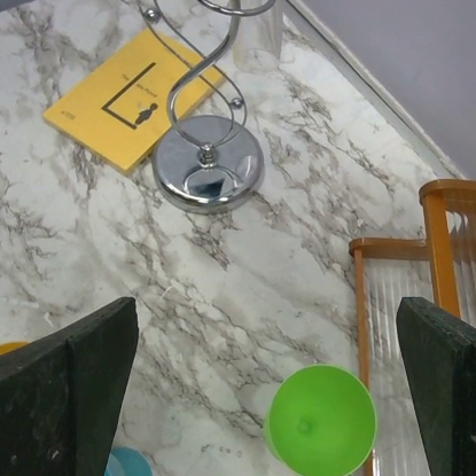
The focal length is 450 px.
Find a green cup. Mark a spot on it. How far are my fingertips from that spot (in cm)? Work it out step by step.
Where the fingertips would meet: pixel (268, 305), depth ≈ 14.9 cm
Green cup: pixel (321, 419), depth ≈ 42.8 cm
Forward = object depth - fingertip depth = 42.8 - 14.9 = 27.9 cm
Right of the fingertips ≈ 3.8 cm
Down from the fingertips ≈ 14.2 cm
Straight-line distance = √(forward² + right² + down²) = √(27.9² + 3.8² + 14.2²) = 31.5 cm
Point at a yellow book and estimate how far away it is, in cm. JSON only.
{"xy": [111, 112], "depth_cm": 61.4}
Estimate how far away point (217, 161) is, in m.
0.592
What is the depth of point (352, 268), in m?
0.572
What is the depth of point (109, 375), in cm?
12.3
